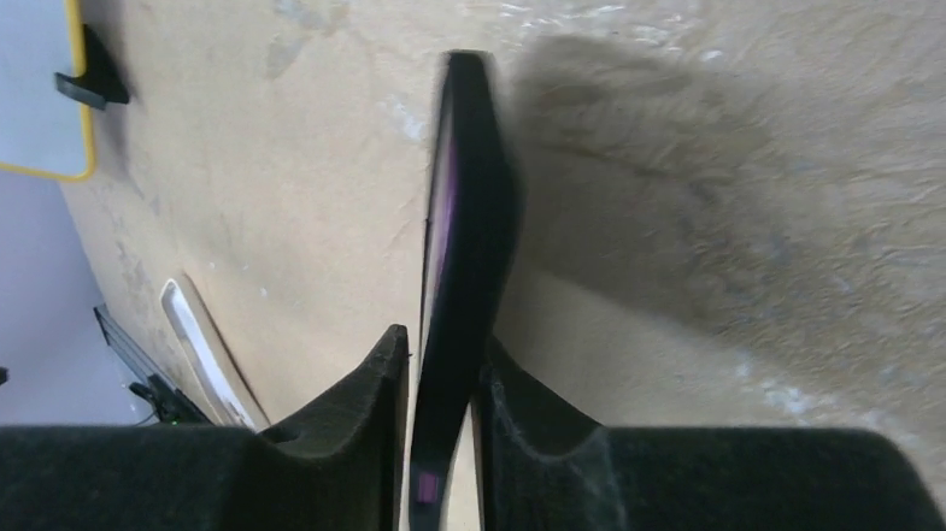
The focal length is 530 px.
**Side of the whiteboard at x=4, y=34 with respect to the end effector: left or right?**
Looks like left.

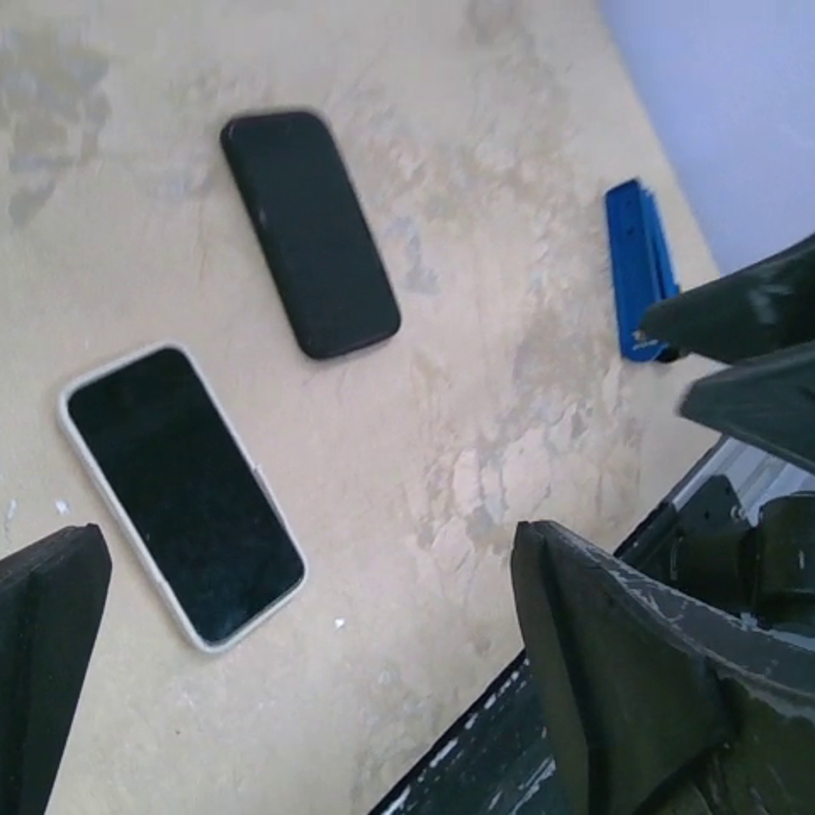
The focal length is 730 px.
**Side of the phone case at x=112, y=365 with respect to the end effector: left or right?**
Looks like left.

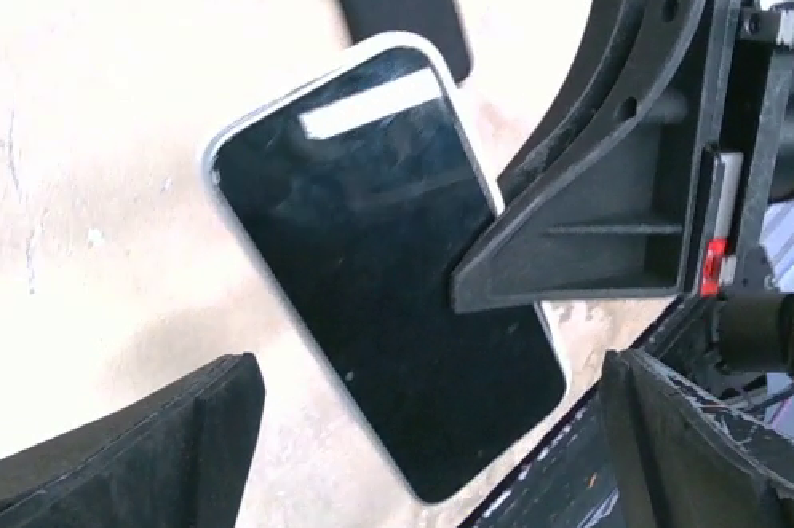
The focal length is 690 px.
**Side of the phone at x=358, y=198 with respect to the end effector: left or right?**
Looks like left.

